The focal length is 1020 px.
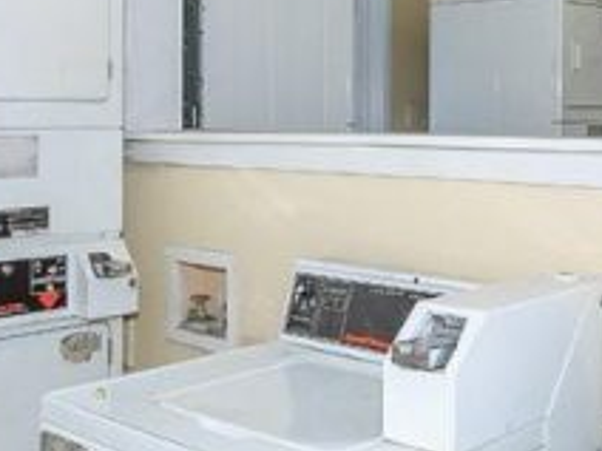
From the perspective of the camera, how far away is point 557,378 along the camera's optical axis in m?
1.76

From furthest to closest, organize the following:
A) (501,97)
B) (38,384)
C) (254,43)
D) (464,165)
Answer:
(501,97) → (254,43) → (38,384) → (464,165)

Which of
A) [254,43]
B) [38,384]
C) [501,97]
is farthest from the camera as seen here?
[501,97]

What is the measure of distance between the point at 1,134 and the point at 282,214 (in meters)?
0.70

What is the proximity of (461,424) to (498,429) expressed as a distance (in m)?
0.11

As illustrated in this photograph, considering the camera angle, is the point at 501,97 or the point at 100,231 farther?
the point at 501,97

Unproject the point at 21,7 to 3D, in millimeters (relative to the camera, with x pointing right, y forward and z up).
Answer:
(-677, 2393, 529)

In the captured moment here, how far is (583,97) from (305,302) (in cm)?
286

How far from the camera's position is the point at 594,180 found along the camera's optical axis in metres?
1.91

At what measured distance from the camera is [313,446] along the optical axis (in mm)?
1582

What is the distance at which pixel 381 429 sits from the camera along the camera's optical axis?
1679 mm

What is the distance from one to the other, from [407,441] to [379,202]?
0.80 m

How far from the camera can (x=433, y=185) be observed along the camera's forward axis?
85.8 inches

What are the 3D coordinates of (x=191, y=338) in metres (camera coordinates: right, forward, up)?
(-0.29, 2.75, -0.30)

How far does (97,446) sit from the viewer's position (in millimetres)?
1712

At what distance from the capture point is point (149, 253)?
2.88m

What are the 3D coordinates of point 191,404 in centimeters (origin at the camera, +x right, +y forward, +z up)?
(-19, 180, -30)

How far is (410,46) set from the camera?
532 cm

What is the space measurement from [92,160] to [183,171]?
0.88ft

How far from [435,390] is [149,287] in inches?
58.5

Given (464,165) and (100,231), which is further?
(100,231)

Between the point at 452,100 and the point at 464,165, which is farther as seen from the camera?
the point at 452,100

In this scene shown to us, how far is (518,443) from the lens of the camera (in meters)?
1.66
